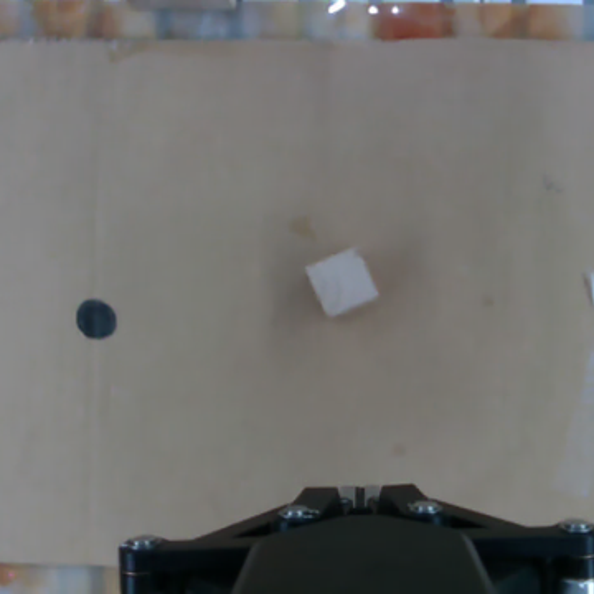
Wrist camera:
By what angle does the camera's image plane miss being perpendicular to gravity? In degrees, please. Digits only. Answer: 7
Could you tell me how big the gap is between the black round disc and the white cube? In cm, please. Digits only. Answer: 11.2
